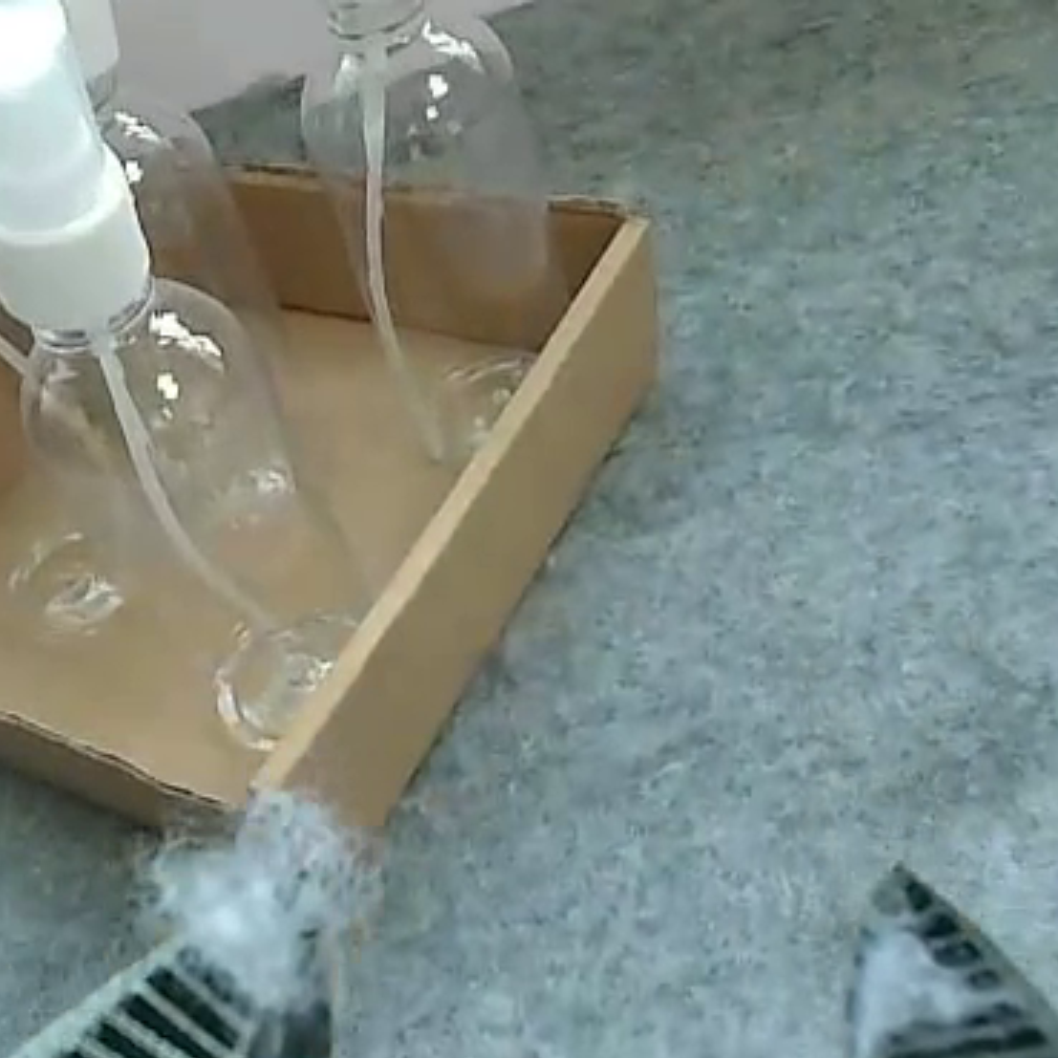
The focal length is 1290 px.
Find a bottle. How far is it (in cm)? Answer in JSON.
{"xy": [150, 414], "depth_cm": 20.1}
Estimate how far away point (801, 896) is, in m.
0.217
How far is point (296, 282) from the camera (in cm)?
33.7
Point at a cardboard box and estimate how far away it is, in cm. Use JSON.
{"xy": [113, 723], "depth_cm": 27.7}
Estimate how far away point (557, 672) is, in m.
0.257
